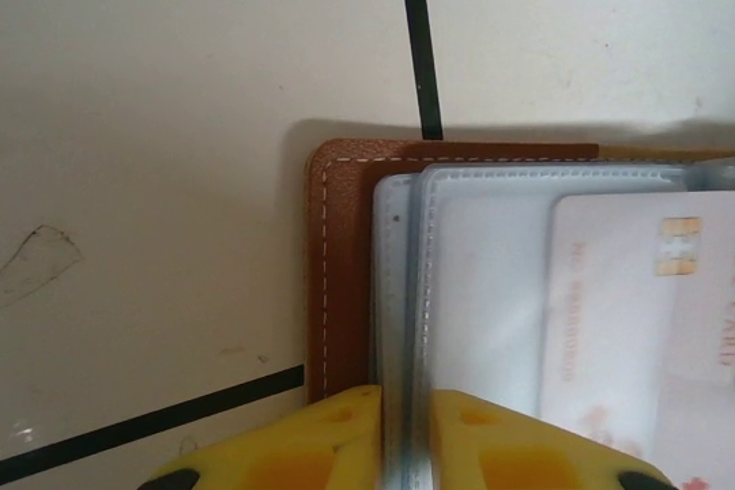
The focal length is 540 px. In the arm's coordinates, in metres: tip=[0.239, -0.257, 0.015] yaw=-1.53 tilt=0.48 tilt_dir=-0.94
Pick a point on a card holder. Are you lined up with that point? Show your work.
Card holder: pixel (340, 283)
Where the gripper would land: (407, 414)
Offset right in the picture ≈ -0.010 m
Offset up in the picture ≈ 0.024 m
Picture right, in the arm's axes = (cos(yaw), sin(yaw)) = (cos(-1.53), sin(-1.53)) = (0.041, -0.999)
Picture up, in the arm's axes = (-sin(yaw), cos(yaw)) = (0.999, 0.041)
Move = offset right · picture right + offset up · picture up = -0.010 · (0.041, -0.999) + 0.024 · (0.999, 0.041) = (0.024, 0.011) m
Target = tip + move = (0.239, -0.257) + (0.024, 0.011) = (0.263, -0.246) m
Distance to move = √(0.024² + 0.011²) = 0.026 m
Lined up (within 0.02 m)? 0.026 ≥ 0.02, so no
